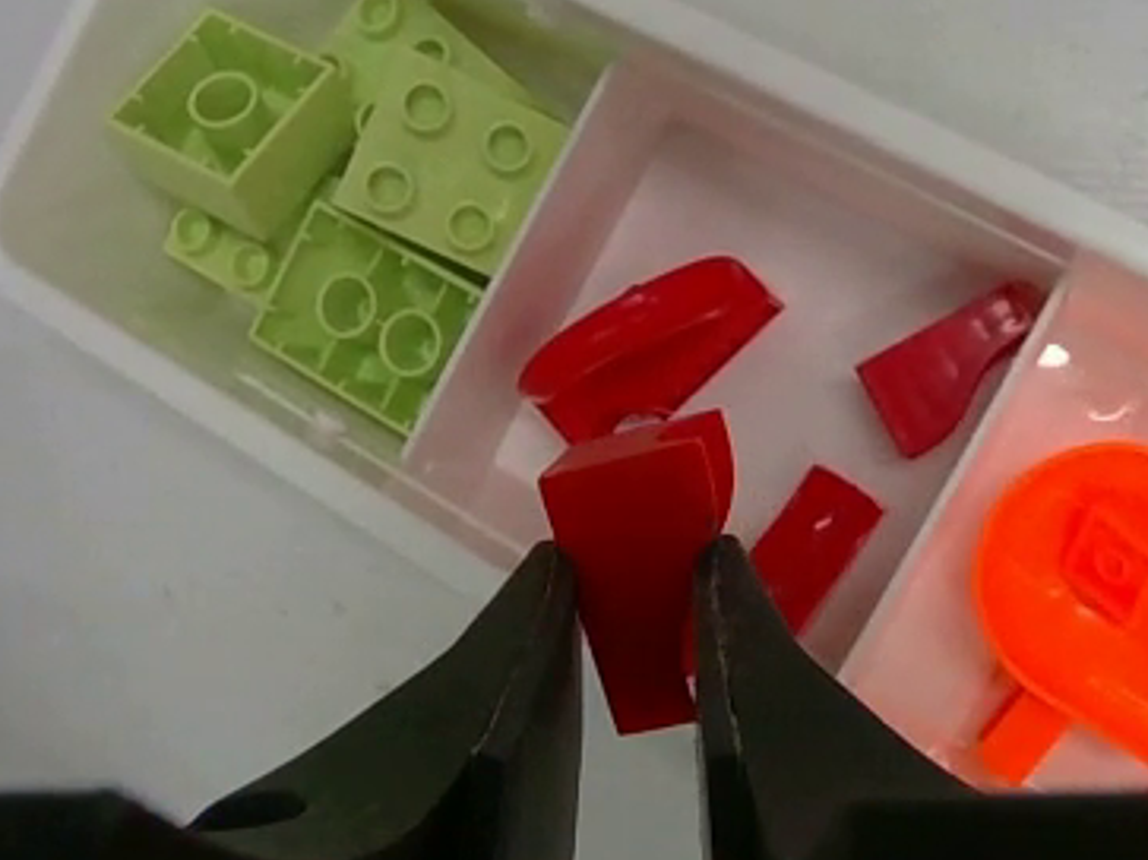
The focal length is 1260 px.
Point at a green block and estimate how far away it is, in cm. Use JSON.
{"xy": [232, 124], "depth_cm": 23.0}
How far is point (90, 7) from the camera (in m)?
0.223
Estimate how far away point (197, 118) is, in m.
0.231
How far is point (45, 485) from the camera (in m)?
0.293
